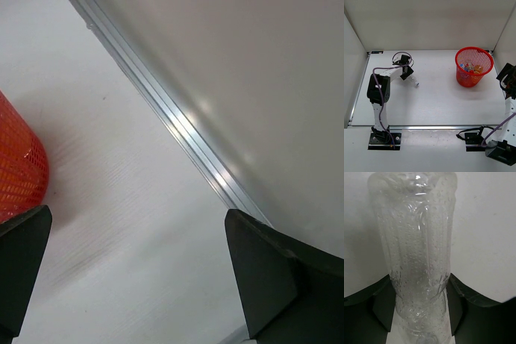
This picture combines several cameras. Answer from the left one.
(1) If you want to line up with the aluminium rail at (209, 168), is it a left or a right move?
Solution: Right
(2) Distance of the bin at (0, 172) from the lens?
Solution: Approximately 27.8cm
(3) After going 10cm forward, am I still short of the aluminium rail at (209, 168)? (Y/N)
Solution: Y
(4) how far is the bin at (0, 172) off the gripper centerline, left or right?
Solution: Left by 13.7cm
